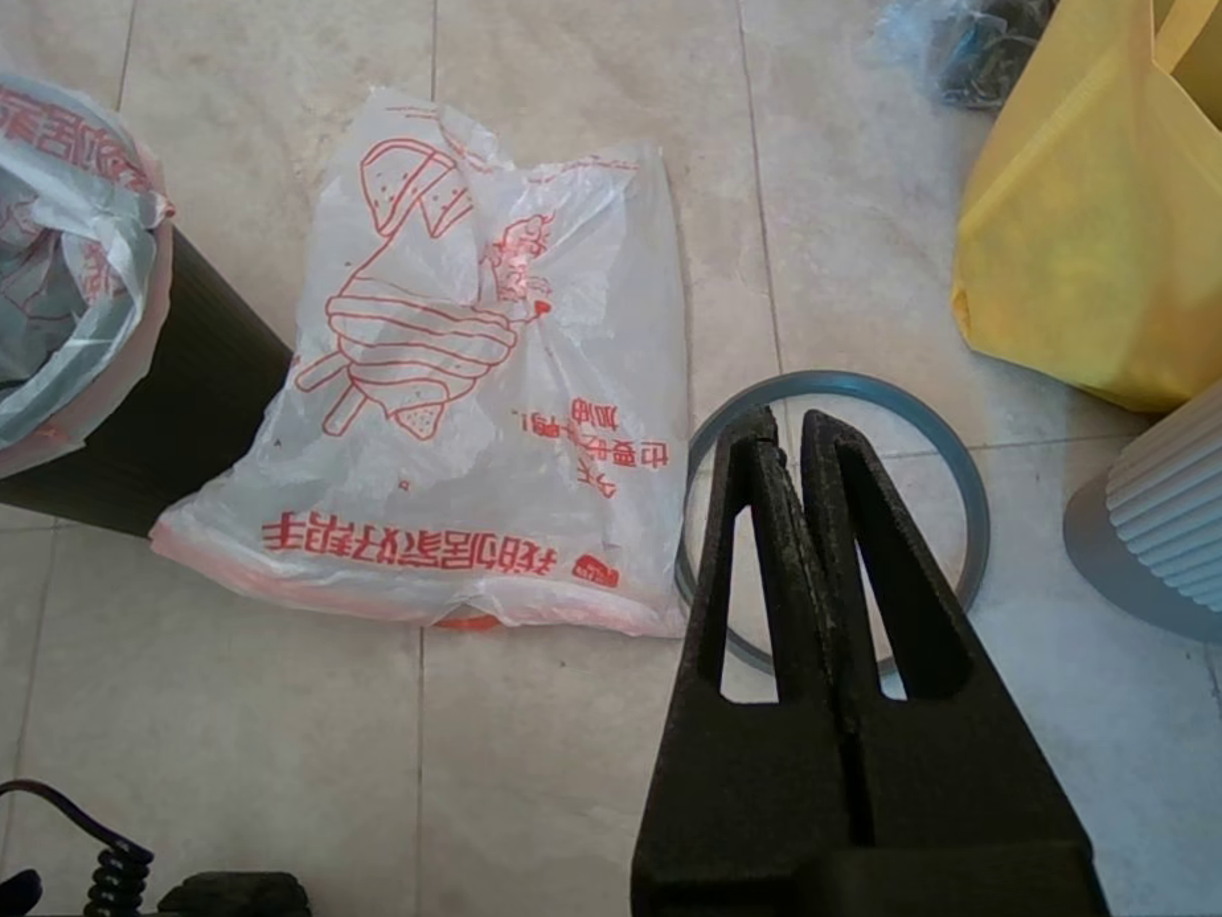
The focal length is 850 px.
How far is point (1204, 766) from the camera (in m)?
0.639
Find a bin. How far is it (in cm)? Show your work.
Position in the image: (197, 389)
Edges: (71, 520), (242, 300)
Apparent span = √((242 - 71)² + (520 - 300)²) = 279 px
Actual span ≈ 19.1 cm
Distance = focal length · actual span / apparent span = 850 · 19.1 / 279 = 58.2 cm
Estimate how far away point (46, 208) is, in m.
0.491
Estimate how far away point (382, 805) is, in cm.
63.0
